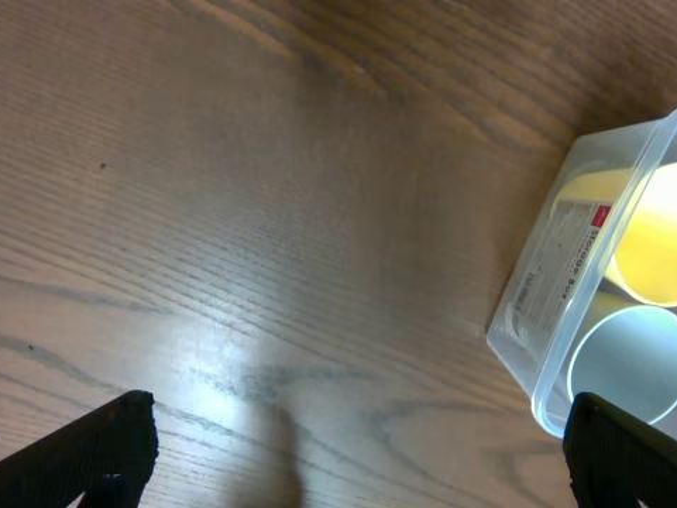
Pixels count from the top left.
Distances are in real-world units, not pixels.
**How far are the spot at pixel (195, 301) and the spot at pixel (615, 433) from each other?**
27.3 cm.

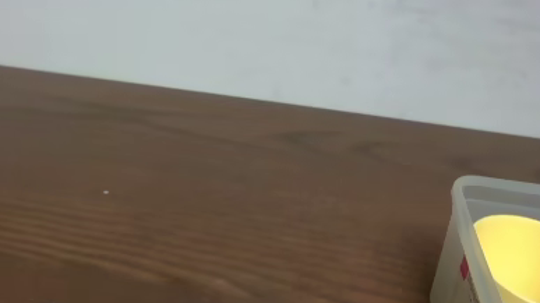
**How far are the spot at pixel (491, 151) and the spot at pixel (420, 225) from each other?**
20.8 cm.

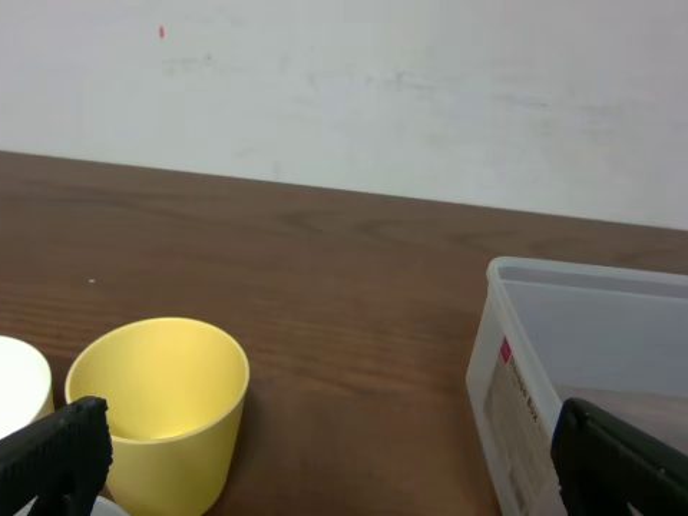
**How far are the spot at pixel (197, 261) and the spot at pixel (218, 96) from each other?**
23.1 cm.

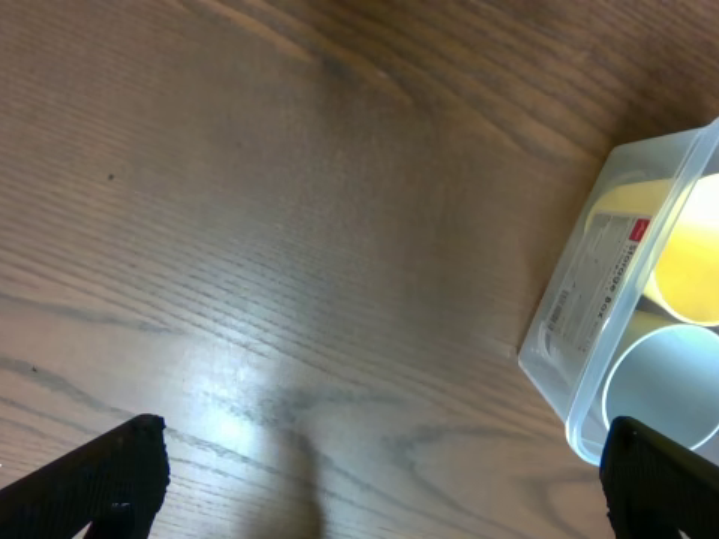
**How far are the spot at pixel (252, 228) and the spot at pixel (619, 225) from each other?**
20.9 cm.

